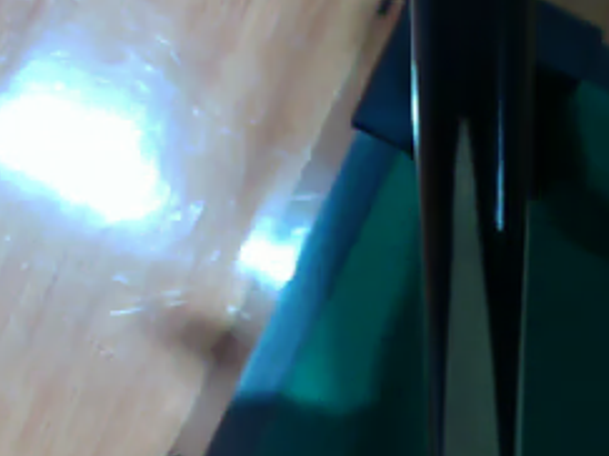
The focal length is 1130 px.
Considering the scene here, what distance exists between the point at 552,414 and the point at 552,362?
0.013m

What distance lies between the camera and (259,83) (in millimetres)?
300

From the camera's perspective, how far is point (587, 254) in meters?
0.252

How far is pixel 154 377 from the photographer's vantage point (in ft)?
1.003

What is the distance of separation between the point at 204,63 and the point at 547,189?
10.0 centimetres

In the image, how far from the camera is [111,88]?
0.297m

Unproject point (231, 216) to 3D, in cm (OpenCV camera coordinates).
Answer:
(-1.9, -0.3, 30.3)

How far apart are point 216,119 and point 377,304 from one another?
0.284ft

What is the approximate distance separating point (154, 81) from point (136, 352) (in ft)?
0.238

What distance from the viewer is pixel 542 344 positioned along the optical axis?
10.09 inches

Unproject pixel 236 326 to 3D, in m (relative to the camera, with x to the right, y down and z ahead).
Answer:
(-0.018, 0.027, 0.306)

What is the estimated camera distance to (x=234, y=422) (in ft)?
0.769

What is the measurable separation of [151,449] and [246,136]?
0.089 m

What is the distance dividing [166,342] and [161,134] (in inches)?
2.20

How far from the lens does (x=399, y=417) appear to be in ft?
0.818

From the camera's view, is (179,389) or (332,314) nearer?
(332,314)

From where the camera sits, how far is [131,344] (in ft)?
0.999

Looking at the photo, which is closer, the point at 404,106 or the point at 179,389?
the point at 404,106

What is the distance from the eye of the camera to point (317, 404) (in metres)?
0.237

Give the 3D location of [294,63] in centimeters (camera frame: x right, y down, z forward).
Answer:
(-0.3, -4.3, 30.0)

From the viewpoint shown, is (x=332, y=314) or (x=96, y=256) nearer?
(x=332, y=314)
